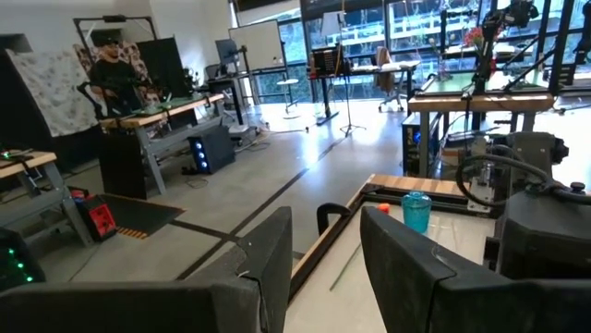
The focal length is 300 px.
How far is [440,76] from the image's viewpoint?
262.3 centimetres

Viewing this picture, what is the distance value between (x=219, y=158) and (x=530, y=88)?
3.098 m

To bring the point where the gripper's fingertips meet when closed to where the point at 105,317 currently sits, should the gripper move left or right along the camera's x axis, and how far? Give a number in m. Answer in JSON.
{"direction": "left", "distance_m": 0.034}

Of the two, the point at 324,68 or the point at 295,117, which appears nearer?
the point at 324,68

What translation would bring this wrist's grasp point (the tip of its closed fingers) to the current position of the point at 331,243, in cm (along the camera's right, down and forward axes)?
(7.0, 16.6, 63.5)

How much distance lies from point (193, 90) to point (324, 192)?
7.523ft

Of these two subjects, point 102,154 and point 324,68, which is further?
point 324,68

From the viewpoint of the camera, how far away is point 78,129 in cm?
490.0

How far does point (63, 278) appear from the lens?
2189 millimetres

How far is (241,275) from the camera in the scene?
6.0cm

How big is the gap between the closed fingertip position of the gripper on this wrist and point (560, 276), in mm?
187

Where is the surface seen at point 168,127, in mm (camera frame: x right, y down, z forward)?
(-1488, -482, 3404)

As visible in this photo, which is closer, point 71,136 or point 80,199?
point 80,199

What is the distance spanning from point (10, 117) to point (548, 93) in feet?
19.849

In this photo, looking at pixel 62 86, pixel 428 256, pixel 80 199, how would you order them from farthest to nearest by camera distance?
pixel 62 86
pixel 80 199
pixel 428 256

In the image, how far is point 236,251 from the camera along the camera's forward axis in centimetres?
7.1

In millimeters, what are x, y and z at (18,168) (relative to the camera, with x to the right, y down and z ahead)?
(-2007, -4, 2113)

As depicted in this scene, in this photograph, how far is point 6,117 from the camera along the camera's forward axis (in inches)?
163.00

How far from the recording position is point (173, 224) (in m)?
2.697

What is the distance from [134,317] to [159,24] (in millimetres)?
5619

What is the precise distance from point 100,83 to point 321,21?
133.25 inches

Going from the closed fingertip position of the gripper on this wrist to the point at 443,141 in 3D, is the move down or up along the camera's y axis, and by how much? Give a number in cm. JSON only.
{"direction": "up", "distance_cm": 27.2}

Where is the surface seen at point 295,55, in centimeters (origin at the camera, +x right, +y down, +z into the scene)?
(-5.1, -209.7, 552.5)

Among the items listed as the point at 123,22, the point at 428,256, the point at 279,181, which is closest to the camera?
the point at 428,256

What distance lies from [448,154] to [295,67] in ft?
12.604

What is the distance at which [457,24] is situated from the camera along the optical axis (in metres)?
3.594

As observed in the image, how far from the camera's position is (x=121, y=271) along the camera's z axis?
7.143ft
